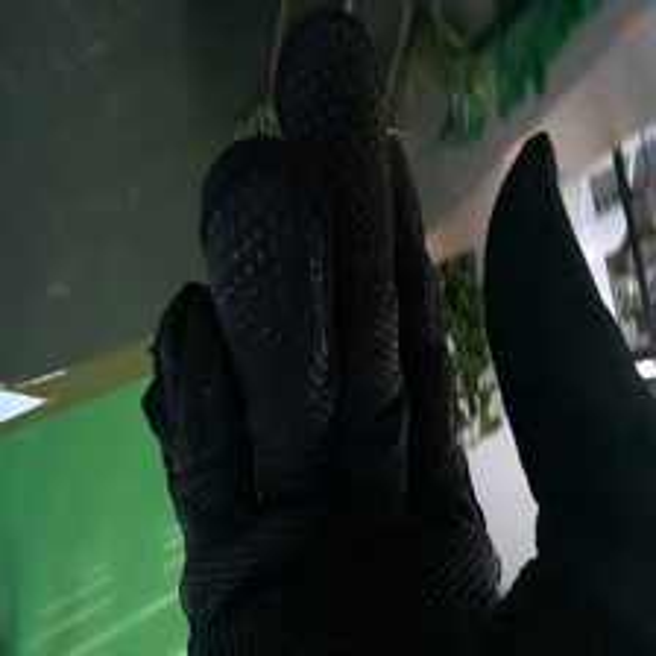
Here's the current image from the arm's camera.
Need depth of point <21, 449> from the camera.
Roughly 105.4 centimeters
Could you check which is nearer to the camera, point <80, 335> or point <19, 282>?
Point <19, 282>
Which sits closer to the camera, point <10, 250> or point <27, 449>, in this frame?
Point <10, 250>
I'm wondering how far point <10, 250> is from point <71, 472>.
Roughly 120.3 centimeters
In this picture, how far from the camera is point <71, 472>?
Roughly 107.9 centimeters
how far away is point <77, 578> from the camera in this shot
Roughly 106.3 centimeters
How far off is point <77, 578> from point <21, 449>?
Roughly 29.2 centimeters
Can you estimate how far point <80, 335> is from point <19, 282>?
Roughly 8.3 centimeters
